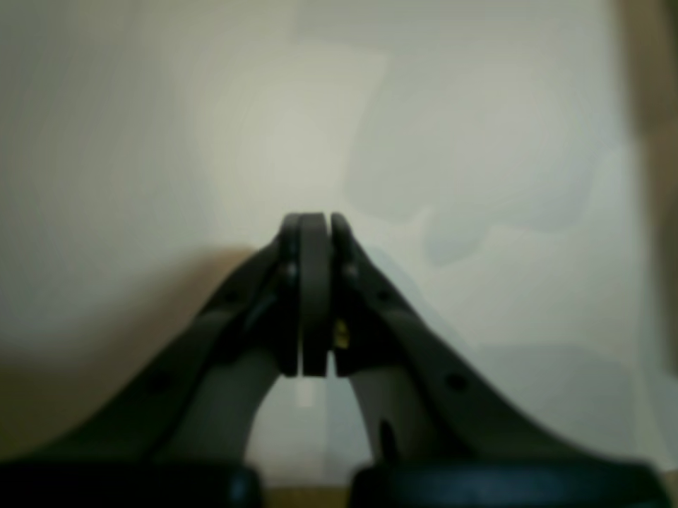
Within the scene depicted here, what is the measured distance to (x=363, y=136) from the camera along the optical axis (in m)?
0.15

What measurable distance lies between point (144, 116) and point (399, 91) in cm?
11.3

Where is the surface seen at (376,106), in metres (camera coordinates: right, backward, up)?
(0.014, -0.149, 0.056)

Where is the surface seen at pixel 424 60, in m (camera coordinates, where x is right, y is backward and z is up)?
(0.031, -0.144, 0.071)

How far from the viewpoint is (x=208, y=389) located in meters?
0.06

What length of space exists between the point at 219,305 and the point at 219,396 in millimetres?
20

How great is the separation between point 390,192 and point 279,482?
135mm

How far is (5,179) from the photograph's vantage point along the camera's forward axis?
179 mm

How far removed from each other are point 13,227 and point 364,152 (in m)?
0.18

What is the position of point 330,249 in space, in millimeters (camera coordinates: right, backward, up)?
(-3, -106, 1)

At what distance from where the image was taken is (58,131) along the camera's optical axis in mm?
176

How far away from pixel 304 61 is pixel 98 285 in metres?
0.14

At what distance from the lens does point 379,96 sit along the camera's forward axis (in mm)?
148

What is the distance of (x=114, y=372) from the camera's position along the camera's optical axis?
18.1 cm

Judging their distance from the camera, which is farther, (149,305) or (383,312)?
(149,305)

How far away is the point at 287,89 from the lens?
154mm

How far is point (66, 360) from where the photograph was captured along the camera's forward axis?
183 millimetres

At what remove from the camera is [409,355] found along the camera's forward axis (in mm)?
70

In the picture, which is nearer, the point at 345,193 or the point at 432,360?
the point at 432,360

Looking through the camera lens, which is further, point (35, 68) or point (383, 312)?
point (35, 68)
